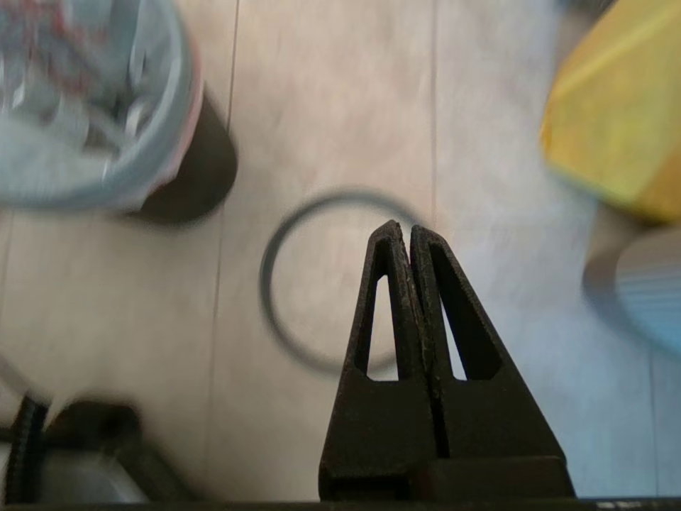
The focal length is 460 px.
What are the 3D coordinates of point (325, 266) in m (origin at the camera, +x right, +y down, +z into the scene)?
(-0.020, 0.016, 0.655)

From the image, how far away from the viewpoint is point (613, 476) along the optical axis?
585 mm

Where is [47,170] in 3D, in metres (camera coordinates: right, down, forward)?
(-0.266, -0.077, 0.427)

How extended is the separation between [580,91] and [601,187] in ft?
0.414

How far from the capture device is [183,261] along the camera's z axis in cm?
67.0

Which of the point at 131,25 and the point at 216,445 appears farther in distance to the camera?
the point at 216,445

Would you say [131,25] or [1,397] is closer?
[131,25]

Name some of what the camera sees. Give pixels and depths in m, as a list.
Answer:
- big yellow bag (667, 121): 0.459 m

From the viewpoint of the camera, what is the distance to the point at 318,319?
0.645 metres

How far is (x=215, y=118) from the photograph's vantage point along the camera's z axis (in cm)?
59.3

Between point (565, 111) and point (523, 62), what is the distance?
0.134m

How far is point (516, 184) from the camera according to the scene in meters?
0.647

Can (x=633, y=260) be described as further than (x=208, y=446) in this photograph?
No

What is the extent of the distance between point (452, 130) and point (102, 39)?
0.456 m

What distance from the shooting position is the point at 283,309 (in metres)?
0.651

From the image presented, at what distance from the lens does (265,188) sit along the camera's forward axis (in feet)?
2.215

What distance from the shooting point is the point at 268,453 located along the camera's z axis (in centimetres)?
62.3

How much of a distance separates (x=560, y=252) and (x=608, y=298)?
0.101 meters
